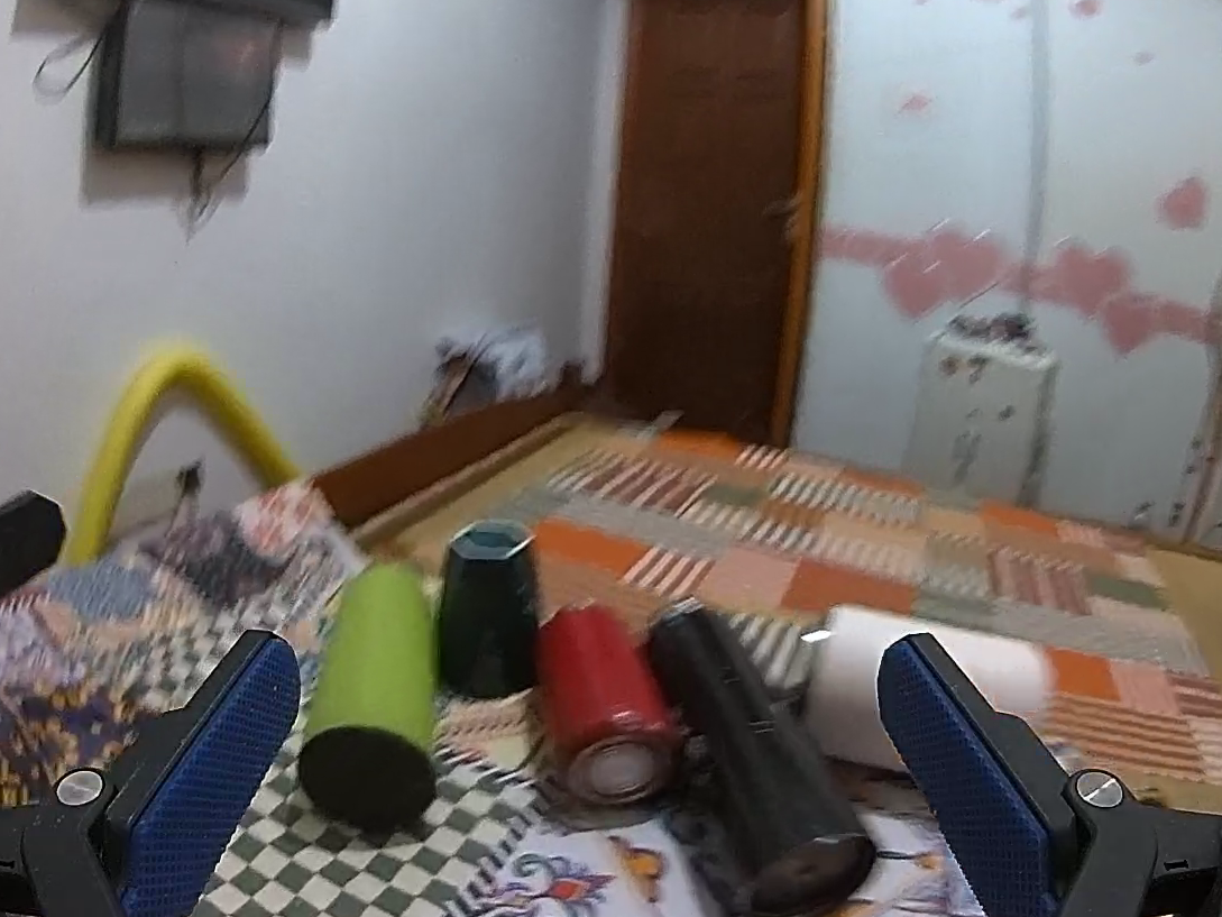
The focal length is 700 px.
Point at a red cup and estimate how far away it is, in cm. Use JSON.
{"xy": [607, 725], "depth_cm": 29.3}
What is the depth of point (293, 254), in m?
1.477
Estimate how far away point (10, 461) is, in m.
0.913
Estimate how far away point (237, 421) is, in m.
1.374
